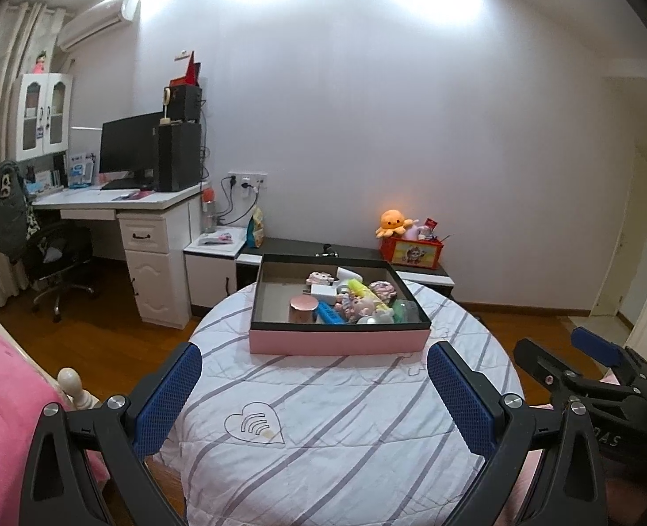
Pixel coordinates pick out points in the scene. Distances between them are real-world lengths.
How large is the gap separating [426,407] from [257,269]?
1.152 meters

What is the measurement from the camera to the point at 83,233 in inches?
52.77

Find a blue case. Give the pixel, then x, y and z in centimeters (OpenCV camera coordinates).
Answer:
(330, 312), at (1.3, 8.7, 47.0)

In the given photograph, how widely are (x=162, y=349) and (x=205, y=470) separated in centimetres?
122.4

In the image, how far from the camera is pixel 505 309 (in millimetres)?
1861

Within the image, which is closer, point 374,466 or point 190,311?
point 374,466

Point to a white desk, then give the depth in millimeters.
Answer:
(141, 207), 1037 millimeters

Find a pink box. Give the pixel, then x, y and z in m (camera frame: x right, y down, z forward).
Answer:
(338, 341), at (0.023, 0.114, 0.383)

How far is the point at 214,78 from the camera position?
1.257 metres

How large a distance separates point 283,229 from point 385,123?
2.904 feet

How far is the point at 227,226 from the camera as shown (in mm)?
1602

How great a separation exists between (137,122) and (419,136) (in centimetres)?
168.8

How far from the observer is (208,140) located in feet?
4.646

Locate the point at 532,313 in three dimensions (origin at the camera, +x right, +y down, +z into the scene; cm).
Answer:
(187.2, 44.6, 187.4)

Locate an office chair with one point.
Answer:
(57, 261)

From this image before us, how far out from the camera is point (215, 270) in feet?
4.403

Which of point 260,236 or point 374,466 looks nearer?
point 374,466

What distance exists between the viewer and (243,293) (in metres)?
0.519

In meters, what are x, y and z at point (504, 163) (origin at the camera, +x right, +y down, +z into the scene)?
(1.204, -0.654, 1.424)

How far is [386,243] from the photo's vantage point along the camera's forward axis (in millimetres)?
1520

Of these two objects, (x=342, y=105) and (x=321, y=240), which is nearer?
(x=342, y=105)

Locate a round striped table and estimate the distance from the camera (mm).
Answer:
[327,420], 284 mm

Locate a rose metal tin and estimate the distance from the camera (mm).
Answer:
[304, 307], 414 mm
